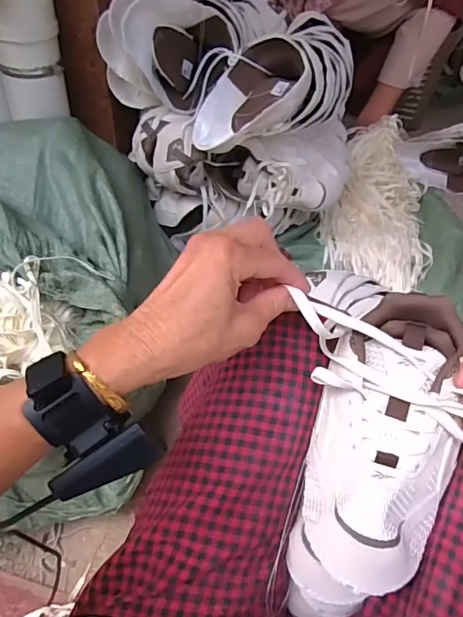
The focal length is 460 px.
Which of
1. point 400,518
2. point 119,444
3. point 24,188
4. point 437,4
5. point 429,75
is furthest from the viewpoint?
point 429,75

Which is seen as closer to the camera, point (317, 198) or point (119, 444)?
point (119, 444)

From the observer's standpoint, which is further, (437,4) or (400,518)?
(437,4)

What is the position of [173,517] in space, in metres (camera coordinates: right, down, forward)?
(-0.042, 0.152, 0.339)

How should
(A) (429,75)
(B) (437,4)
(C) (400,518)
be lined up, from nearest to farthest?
(C) (400,518) < (B) (437,4) < (A) (429,75)

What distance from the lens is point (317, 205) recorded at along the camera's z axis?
2.918ft

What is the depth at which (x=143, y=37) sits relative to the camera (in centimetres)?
68.4

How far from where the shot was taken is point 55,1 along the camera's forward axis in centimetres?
79.8

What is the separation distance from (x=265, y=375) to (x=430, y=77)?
130.4 centimetres

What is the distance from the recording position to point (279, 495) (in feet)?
1.173

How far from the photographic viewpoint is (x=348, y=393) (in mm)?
342

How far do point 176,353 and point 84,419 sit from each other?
68mm

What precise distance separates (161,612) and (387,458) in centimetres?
18.8

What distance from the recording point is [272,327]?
1.290ft

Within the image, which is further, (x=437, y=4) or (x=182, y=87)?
(x=437, y=4)

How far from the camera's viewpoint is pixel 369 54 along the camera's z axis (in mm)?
1258

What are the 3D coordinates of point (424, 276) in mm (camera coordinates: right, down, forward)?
(405, -67, 970)

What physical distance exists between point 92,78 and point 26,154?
22.4 centimetres

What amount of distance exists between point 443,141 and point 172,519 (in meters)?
1.156

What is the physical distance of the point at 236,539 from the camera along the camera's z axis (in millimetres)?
336

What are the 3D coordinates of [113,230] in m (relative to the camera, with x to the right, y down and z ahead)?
(-0.177, -0.117, 0.697)

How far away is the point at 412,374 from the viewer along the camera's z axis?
1.132 feet

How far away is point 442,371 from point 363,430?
0.231 feet
